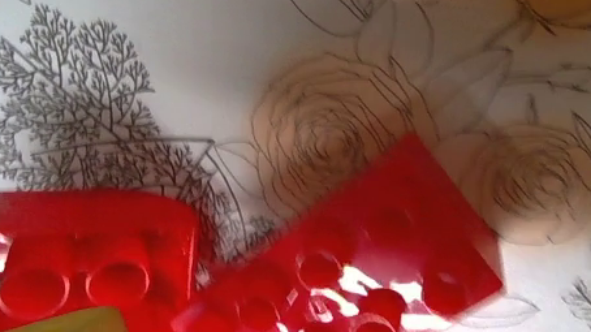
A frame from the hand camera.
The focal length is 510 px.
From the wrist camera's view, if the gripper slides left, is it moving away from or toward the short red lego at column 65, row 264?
toward

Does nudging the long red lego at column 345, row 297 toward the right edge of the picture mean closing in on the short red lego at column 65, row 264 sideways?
no

